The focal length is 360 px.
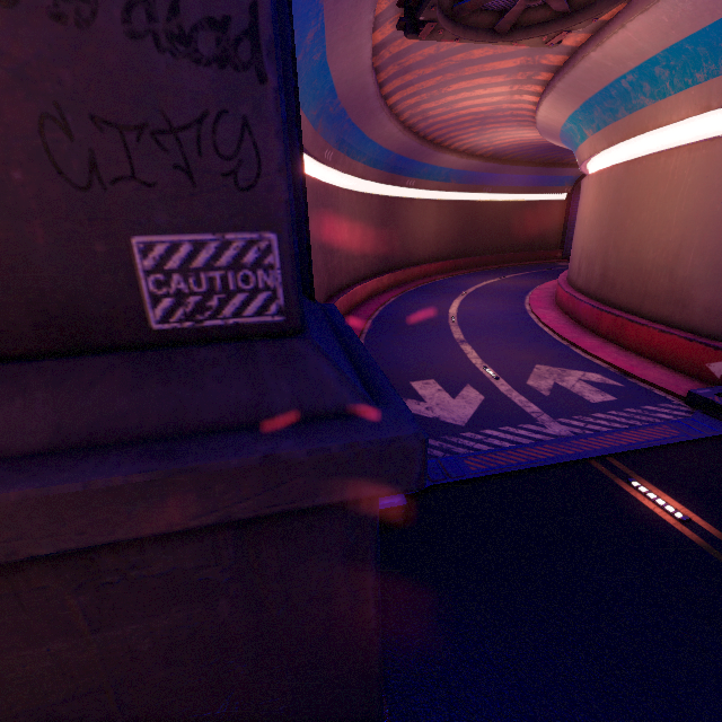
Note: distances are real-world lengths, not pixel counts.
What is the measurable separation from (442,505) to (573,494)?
279 cm

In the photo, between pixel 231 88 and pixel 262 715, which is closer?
pixel 231 88

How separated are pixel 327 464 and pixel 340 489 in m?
0.22

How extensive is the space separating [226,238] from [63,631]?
306 centimetres

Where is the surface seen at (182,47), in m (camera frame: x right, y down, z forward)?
(-0.99, -1.74, 2.01)

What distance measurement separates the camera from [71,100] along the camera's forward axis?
6.52 ft

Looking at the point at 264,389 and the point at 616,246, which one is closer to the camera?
the point at 264,389

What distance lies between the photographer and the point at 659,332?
13625 millimetres

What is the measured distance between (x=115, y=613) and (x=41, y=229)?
2698 millimetres

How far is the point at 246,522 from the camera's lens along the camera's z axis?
8.65 ft

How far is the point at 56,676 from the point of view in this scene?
275 cm

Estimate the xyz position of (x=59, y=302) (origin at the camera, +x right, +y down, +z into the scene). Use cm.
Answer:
(-192, -37, 230)

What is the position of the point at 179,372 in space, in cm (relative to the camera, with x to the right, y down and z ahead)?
(-123, 8, 246)

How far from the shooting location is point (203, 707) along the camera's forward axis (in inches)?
126

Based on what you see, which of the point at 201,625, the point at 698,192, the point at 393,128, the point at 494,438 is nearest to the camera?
the point at 201,625

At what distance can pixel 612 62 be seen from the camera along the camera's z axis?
13195 millimetres

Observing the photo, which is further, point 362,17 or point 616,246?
point 616,246

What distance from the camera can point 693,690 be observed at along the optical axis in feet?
14.4

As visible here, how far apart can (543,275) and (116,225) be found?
41.0 metres

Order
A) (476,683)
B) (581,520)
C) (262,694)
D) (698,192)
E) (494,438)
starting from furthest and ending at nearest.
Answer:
(698,192) > (494,438) > (581,520) > (476,683) > (262,694)

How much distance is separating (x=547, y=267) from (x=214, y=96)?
47.7 meters

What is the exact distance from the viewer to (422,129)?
25781mm

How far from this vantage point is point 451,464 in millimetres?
8523
